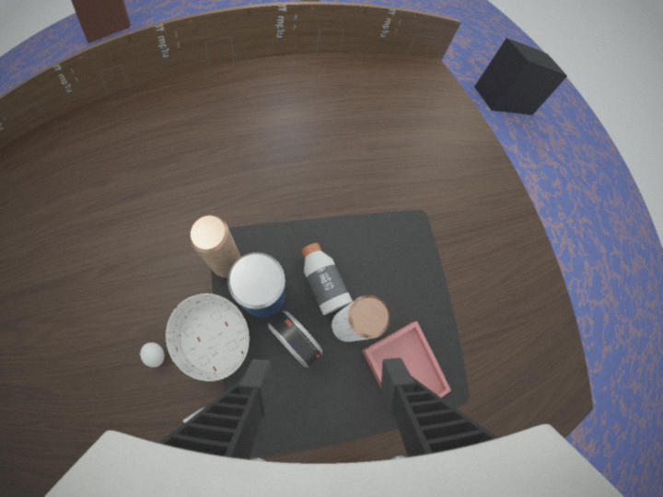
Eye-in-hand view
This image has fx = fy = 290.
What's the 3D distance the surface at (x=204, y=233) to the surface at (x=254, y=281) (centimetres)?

8.8 centimeters

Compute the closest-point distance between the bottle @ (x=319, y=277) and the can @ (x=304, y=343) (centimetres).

4.1 centimeters

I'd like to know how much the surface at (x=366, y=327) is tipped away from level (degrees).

0 deg

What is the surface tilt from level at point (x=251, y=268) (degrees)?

0 deg

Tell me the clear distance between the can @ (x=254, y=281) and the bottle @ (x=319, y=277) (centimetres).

3.8 centimeters

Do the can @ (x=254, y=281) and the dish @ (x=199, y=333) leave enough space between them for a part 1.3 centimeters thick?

No

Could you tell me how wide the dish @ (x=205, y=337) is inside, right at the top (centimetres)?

12.7 centimeters

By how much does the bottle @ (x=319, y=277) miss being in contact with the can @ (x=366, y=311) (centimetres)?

0.5 centimeters

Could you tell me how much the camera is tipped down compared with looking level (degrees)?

68 deg

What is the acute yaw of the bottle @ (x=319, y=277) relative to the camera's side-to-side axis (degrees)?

65 deg

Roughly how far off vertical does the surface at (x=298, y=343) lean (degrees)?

79 deg

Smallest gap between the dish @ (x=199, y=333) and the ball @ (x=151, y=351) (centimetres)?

2.6 centimeters

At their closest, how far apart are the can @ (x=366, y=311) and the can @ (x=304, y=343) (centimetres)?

3.6 centimeters

